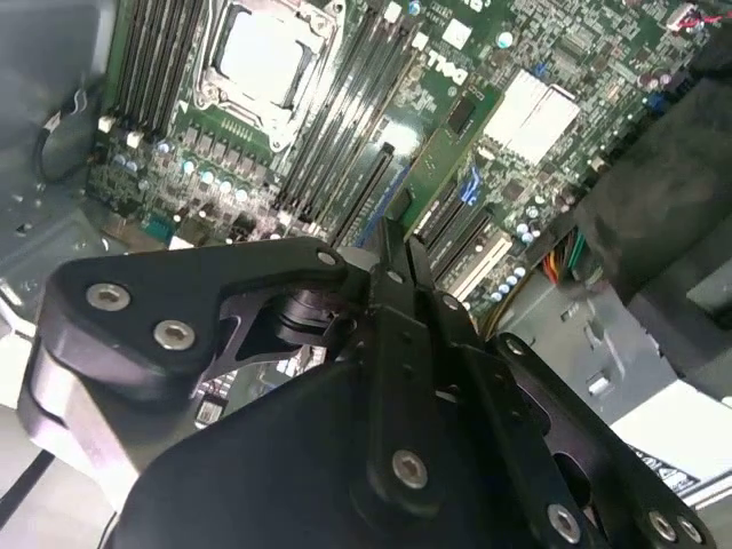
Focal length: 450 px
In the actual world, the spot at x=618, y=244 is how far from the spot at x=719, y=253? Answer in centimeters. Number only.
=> 5.3
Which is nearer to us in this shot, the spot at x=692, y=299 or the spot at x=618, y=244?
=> spot at x=692, y=299
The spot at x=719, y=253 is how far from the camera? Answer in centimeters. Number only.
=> 18.3
